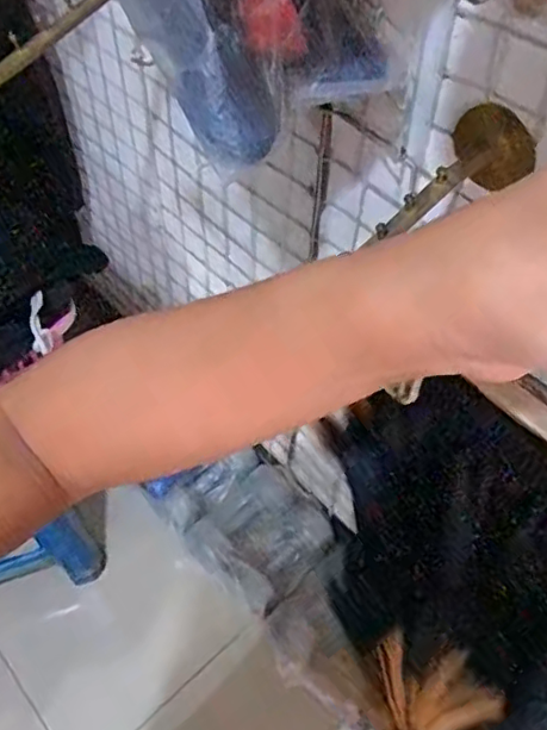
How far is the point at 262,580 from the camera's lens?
4.153ft

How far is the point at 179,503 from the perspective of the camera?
134.6 cm

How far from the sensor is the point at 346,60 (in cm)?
48.7

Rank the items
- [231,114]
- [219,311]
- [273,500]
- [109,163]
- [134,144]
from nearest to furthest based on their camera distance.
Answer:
[219,311], [231,114], [134,144], [109,163], [273,500]

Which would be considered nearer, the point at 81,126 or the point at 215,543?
the point at 81,126

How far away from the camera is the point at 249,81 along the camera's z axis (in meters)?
0.48

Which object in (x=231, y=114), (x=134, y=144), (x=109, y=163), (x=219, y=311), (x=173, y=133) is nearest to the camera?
(x=219, y=311)

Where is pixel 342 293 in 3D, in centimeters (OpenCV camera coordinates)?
(1.9, -2.0, 18.4)

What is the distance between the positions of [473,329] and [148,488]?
1.25m

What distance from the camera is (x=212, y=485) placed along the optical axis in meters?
1.35

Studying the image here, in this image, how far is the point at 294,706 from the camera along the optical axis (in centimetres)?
115.1

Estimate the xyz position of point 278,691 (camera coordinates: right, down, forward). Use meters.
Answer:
(0.008, 0.554, 1.165)

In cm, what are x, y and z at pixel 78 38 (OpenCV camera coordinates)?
(-27.1, -45.2, 89.5)

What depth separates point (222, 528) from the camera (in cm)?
132.3

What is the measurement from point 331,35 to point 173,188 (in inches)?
22.65

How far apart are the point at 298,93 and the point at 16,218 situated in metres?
0.93

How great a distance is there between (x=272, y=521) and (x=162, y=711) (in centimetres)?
37.6

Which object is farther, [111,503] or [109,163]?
[111,503]

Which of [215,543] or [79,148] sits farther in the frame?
[215,543]

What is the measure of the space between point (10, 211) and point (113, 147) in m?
0.27

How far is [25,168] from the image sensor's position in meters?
1.19

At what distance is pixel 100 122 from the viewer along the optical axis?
1071 millimetres

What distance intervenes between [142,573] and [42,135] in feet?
2.81
